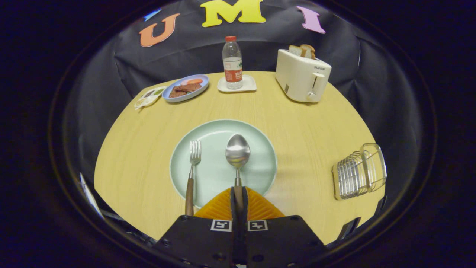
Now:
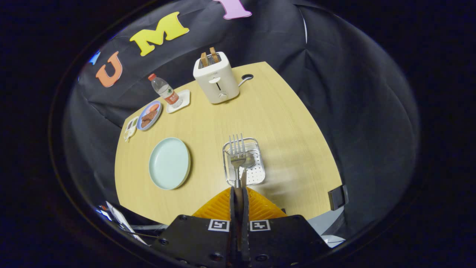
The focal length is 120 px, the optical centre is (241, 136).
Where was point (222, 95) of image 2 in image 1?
[312, 94]
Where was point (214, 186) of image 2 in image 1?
[304, 205]
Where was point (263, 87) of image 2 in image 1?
[334, 102]
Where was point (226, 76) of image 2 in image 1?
[326, 77]
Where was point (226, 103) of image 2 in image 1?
[307, 105]
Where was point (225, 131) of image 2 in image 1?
[313, 135]
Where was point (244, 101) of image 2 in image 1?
[323, 109]
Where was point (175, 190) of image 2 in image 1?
hidden
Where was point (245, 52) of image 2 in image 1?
hidden
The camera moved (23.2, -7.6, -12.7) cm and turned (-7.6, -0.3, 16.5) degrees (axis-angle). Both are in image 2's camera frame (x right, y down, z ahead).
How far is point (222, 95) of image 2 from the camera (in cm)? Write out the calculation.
Same point in image 1: (312, 94)
Lens distortion: too large to triangulate
Depth ~ 40.6 cm
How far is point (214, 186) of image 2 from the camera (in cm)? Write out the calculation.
Same point in image 1: (304, 205)
Lens distortion: too large to triangulate
Depth ~ 30.8 cm
